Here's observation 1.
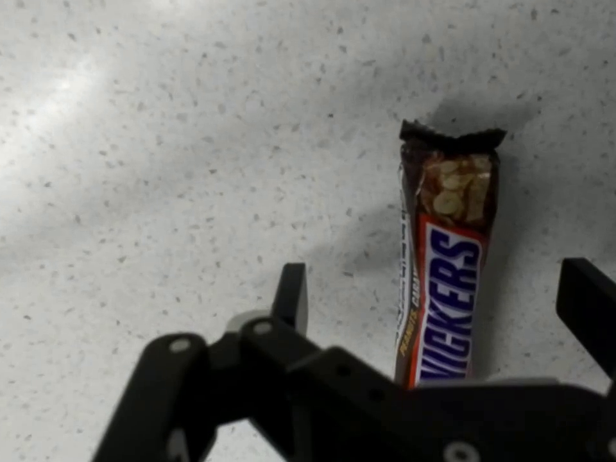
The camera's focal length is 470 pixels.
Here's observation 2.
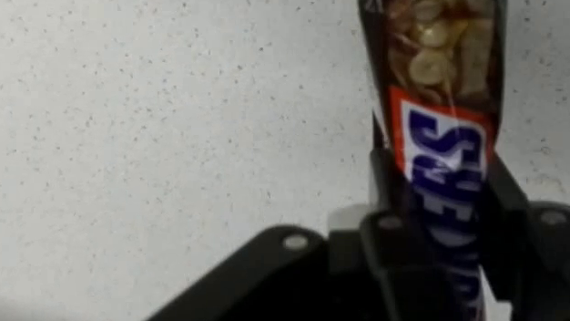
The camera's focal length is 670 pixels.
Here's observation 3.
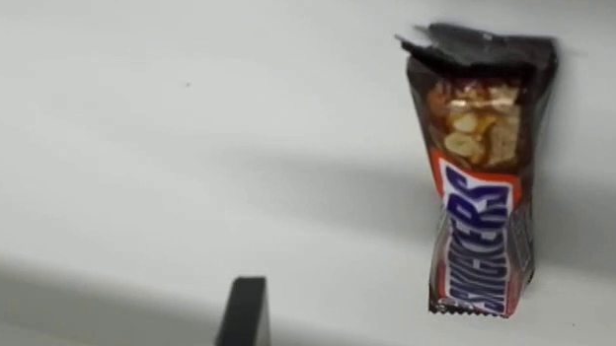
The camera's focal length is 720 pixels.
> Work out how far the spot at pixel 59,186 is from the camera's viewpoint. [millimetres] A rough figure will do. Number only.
307
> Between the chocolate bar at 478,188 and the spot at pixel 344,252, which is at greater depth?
spot at pixel 344,252
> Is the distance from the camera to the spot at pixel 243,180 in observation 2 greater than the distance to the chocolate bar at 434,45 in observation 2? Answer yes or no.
Yes
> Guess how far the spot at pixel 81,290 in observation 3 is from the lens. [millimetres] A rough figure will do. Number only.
382
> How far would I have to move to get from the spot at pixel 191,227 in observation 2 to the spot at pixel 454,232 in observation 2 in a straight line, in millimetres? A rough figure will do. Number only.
368
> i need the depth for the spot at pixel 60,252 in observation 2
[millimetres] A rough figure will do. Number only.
555
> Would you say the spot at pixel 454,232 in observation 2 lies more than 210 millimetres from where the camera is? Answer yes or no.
No
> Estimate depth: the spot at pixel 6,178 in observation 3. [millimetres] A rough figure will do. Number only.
316
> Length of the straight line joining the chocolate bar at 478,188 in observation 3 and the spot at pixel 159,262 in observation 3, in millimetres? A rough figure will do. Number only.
179
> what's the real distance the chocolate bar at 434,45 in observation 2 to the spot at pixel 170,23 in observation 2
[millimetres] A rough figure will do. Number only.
282
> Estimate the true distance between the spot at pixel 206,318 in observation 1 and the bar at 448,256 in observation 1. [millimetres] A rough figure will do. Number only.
102
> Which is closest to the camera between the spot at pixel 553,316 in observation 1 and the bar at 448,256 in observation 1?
bar at 448,256 in observation 1
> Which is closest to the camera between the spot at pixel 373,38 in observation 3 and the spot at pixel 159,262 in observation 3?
spot at pixel 373,38 in observation 3
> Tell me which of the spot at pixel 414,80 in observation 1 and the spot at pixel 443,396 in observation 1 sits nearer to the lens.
spot at pixel 443,396 in observation 1
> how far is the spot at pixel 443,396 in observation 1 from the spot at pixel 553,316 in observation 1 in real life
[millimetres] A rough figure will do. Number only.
123
